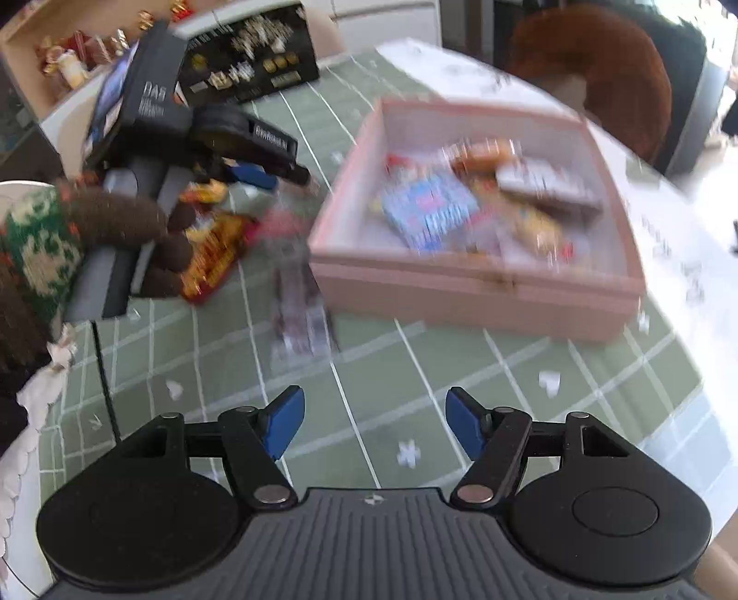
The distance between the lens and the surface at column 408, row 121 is 29.0 cm.
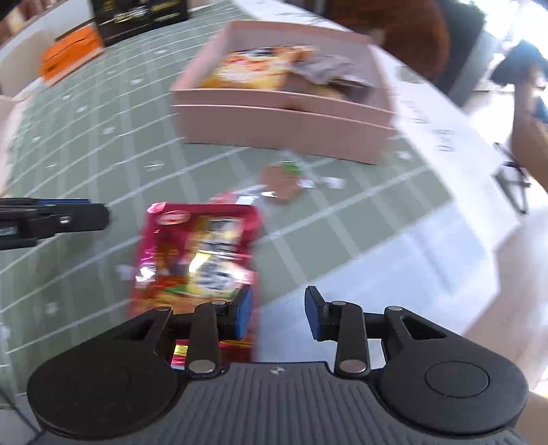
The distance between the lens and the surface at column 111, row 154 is 23.6 cm.
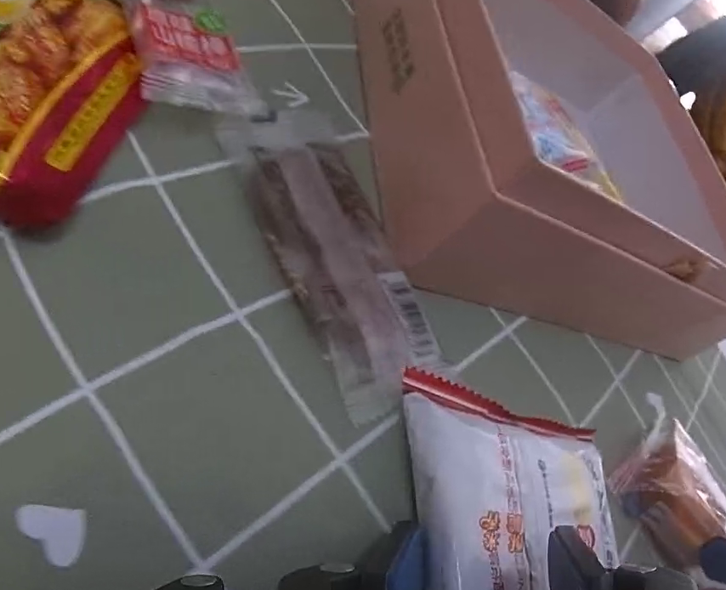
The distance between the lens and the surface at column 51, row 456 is 12.4 cm.
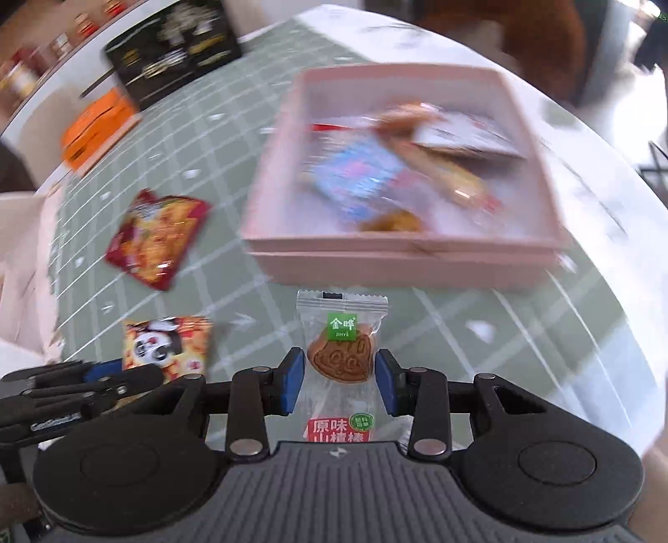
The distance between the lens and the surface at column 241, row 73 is 39.8 cm.
